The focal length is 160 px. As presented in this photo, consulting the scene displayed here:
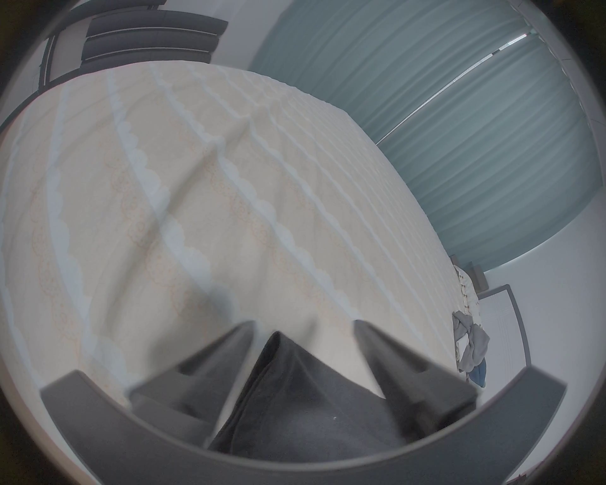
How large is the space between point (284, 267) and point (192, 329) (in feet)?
0.269

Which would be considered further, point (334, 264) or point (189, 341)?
point (334, 264)

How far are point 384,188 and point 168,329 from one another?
22.27 inches

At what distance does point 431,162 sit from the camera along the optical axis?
3.312 feet

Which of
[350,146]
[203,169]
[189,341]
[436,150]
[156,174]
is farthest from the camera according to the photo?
[436,150]

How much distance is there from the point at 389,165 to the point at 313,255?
0.988 meters

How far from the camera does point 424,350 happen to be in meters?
0.225

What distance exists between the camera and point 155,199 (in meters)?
0.090

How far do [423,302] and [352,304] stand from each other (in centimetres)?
25.9

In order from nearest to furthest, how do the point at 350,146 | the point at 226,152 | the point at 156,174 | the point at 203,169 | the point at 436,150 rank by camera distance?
the point at 156,174 < the point at 203,169 < the point at 226,152 < the point at 350,146 < the point at 436,150

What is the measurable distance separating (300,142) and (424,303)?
1.353ft

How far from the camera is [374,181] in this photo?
0.420 metres

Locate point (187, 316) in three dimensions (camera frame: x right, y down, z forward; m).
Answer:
(-0.067, 0.043, 0.080)

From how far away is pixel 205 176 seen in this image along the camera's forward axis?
0.123m

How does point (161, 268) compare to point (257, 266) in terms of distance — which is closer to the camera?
point (161, 268)

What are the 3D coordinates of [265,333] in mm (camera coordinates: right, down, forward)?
(-25, 63, 103)

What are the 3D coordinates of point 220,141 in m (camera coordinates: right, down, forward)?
(-0.085, -0.106, 0.146)

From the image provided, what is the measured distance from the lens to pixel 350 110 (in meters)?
1.098

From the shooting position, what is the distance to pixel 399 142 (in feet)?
3.496

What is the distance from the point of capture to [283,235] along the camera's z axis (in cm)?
14.9

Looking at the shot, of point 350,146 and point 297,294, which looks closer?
point 297,294

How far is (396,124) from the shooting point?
99.7 centimetres

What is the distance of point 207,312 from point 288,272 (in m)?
0.070
